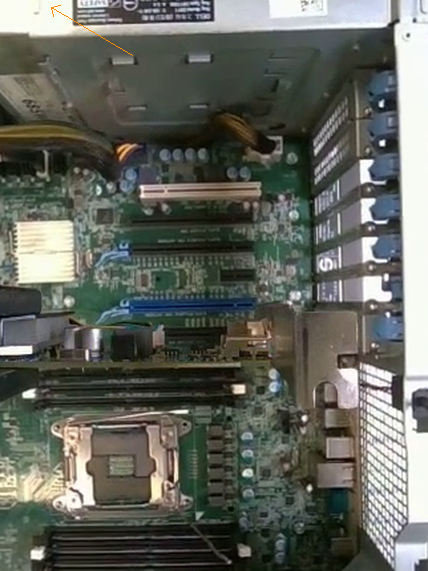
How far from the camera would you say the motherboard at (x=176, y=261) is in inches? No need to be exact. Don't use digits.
Fifteen inches

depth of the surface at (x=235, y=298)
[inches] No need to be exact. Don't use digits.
Fifteen inches

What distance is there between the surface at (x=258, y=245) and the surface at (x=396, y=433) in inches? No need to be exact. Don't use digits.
Seven inches

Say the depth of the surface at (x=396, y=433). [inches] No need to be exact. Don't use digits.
Ten inches

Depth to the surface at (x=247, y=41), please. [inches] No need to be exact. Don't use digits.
Ten inches

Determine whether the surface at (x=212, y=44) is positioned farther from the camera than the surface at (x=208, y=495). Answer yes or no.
No

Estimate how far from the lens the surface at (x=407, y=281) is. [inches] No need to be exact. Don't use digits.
Nine inches

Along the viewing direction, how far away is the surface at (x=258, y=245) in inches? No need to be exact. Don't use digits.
Fifteen inches

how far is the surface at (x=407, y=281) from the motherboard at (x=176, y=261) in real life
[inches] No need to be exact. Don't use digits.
Seven inches

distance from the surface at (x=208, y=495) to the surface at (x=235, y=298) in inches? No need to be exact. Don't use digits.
Six inches

